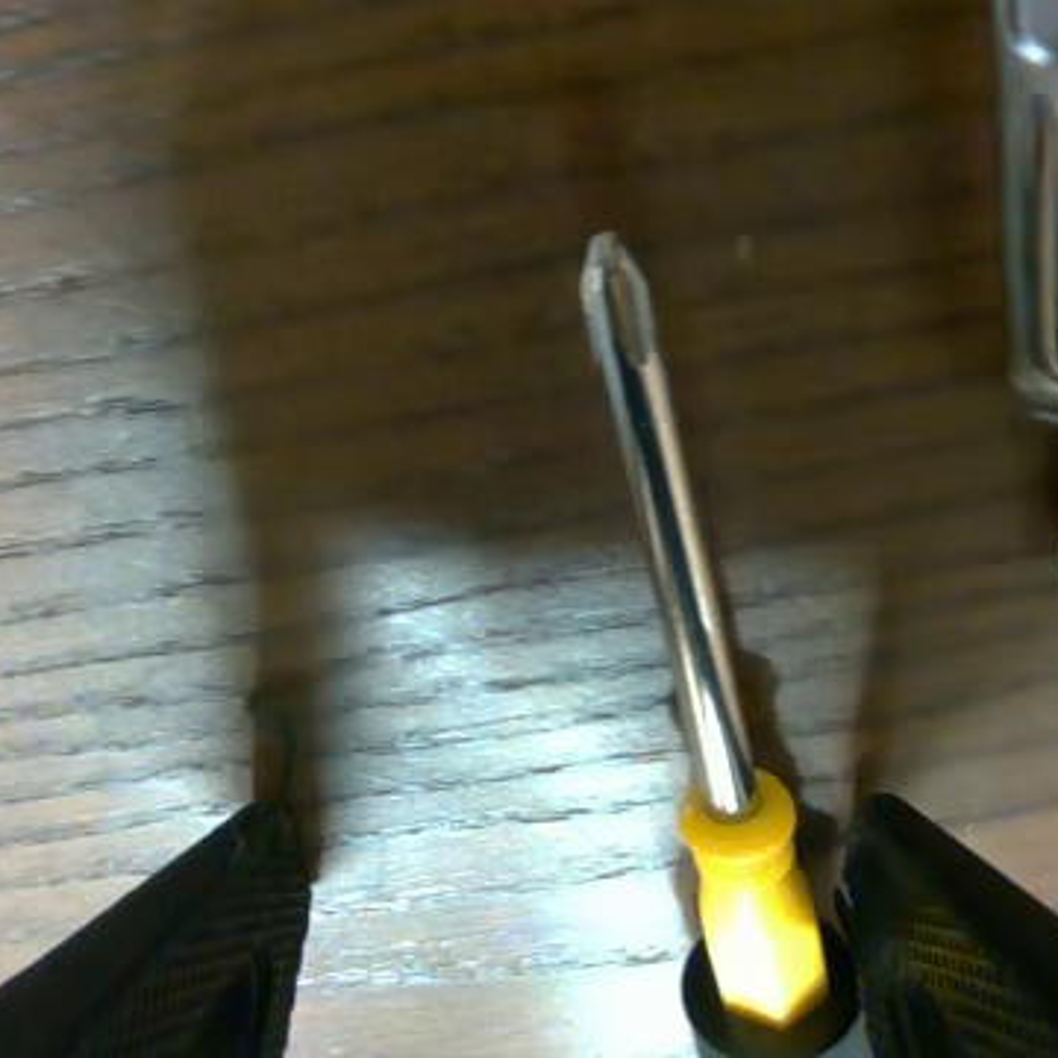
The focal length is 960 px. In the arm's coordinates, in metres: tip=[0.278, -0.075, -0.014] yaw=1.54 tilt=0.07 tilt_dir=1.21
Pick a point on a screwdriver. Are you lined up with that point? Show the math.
Screwdriver: pixel (739, 806)
Spot straight below the gripper: (565, 842)
Gap right in the image ≈ 0.016 m
Gap up in the image ≈ 0.011 m
Image right, in the arm's axes = (cos(yaw), sin(yaw)) = (cos(1.54), sin(1.54)) = (0.031, 1.000)
Image up, in the arm's axes = (-sin(yaw), cos(yaw)) = (-1.000, 0.031)
Move = gap right * image right + gap up * image up = 0.016 * (0.031, 1.000) + 0.011 * (-1.000, 0.031) = (-0.011, 0.016) m
Goal = tip + move = (0.278, -0.075) + (-0.011, 0.016) = (0.267, -0.059) m
Length of the move = sqrt((-0.011)^2 + 0.016^2) = 0.019 m
Lined up (within 0.02 m)? 0.019 < 0.02, so yes
